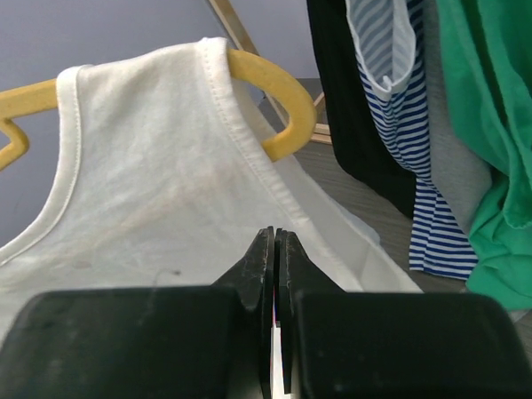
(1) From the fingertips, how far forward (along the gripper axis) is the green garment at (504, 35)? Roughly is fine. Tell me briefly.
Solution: Looks like 10 cm.
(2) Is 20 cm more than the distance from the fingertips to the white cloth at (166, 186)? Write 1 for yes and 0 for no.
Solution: 1
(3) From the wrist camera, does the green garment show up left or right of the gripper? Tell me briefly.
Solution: Easy: right.
